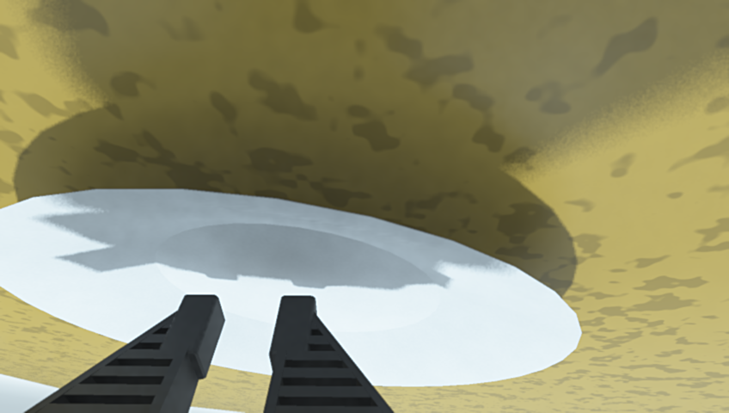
Operator: Is the surface at column 516, row 407 more than 50 centimeters from where the picture was taken? Yes or no?
Robot: No.
Operator: Please give distance of the plate @ column 356, row 285 from the surface at column 468, row 320. [cm] A rough figure will do.
Robot: 4 centimeters.
Operator: When you look at this picture and think about how far things are from the camera, which would you say is nearer, the surface at column 468, row 320 or the surface at column 455, row 144?
Robot: The surface at column 455, row 144.
